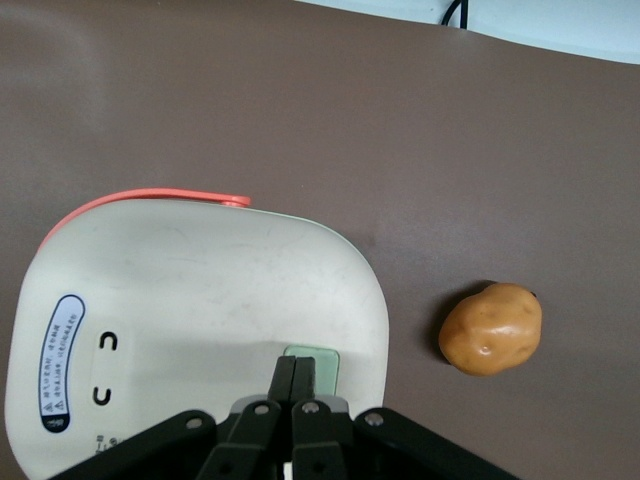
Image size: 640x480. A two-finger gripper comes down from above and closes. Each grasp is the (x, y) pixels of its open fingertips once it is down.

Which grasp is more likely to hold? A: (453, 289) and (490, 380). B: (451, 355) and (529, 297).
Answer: A

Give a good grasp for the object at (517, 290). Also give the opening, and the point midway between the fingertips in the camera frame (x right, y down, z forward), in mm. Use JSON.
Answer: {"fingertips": [[466, 284], [508, 372]], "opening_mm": 86, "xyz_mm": [144, 77, 338]}

